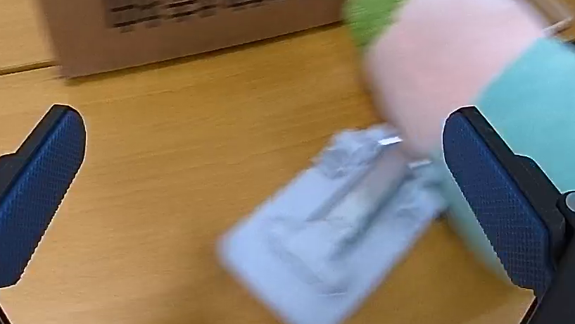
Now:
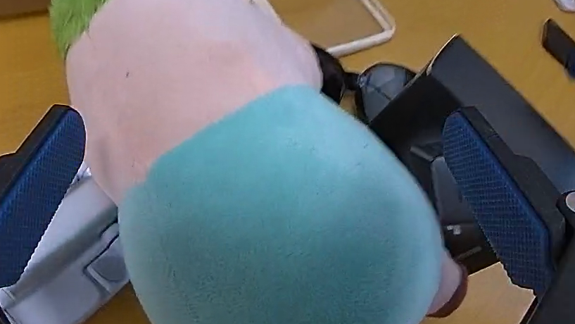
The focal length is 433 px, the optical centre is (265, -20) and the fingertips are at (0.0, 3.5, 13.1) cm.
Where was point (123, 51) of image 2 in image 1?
[433, 31]
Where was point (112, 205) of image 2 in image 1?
[408, 163]
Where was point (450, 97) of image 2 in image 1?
out of view
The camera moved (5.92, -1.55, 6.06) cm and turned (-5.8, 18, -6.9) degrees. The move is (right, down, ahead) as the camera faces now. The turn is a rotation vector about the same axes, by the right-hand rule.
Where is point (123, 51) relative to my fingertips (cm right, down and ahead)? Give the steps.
Same point in image 1: (433, 31)
Lens distortion: too large to triangulate
Depth: about 12.8 cm
Right of the camera: about -4.4 cm
Down from the camera: about 2.2 cm
From the fingertips = (right, down, depth) - fingertips = (-4.4, 2.2, 12.8) - (0.0, 3.5, 13.1) = (-4.4, -1.3, -0.3) cm
Between the fingers? maybe
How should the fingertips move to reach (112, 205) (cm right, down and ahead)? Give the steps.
Same point in image 1: (408, 163)
Lens distortion: too large to triangulate
Depth: about 14.6 cm
Right of the camera: about -6.0 cm
Down from the camera: about 8.8 cm
From the fingertips = (right, down, depth) - fingertips = (-6.0, 8.8, 14.6) - (0.0, 3.5, 13.1) = (-6.0, 5.3, 1.5) cm
Between the fingers? no
